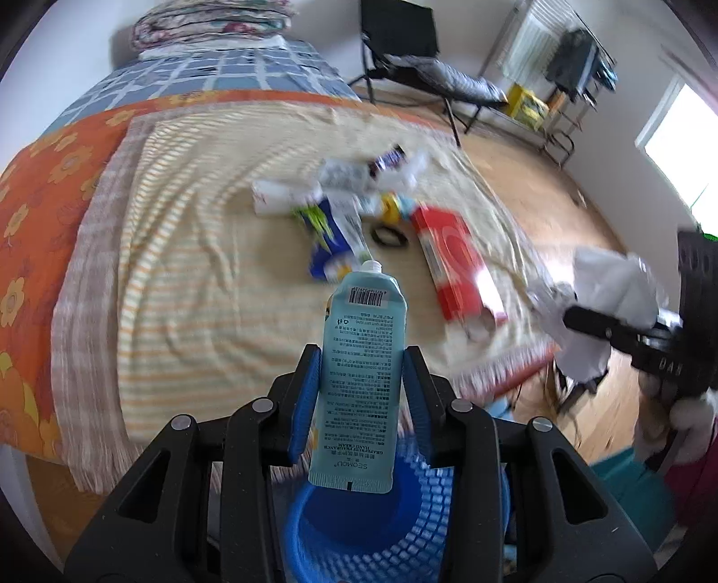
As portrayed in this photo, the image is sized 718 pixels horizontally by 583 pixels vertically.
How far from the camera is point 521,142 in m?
2.114

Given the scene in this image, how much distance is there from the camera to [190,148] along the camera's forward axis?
0.281 meters

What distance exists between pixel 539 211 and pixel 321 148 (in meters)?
1.444

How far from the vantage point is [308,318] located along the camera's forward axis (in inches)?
8.68

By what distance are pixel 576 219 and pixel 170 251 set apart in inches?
88.31

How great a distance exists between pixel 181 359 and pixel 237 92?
554 millimetres

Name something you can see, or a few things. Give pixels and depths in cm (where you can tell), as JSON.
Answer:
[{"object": "red cardboard box", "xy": [453, 265], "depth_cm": 27.5}, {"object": "blue perforated plastic waste basket", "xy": [395, 529]}, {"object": "pale blue squeeze tube", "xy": [359, 359], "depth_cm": 11.3}]

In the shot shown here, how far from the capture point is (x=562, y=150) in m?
2.067

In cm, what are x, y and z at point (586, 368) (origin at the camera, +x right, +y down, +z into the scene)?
(17.1, 6.4, 15.0)

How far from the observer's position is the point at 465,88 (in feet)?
2.797

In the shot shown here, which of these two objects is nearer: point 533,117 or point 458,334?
point 458,334

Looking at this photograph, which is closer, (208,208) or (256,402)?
(256,402)

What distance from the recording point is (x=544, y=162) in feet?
6.735

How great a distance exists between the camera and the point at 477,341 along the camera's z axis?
0.262 metres

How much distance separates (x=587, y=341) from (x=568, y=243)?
1.518m

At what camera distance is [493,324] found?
26.8 cm

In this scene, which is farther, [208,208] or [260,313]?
[208,208]

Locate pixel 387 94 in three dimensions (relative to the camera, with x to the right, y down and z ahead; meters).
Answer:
(0.186, -1.307, 1.592)
